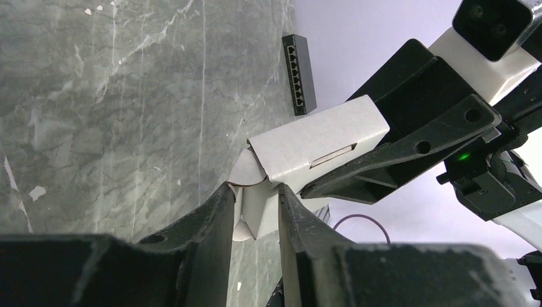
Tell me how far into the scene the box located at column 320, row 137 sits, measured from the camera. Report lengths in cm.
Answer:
14.6cm.
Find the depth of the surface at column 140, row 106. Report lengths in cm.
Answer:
21.9cm.
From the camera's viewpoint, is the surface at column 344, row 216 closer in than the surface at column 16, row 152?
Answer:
No.
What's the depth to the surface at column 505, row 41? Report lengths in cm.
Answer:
16.4cm.
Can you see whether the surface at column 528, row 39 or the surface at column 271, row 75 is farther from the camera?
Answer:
The surface at column 271, row 75.
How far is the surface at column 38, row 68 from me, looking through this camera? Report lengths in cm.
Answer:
15.5cm.
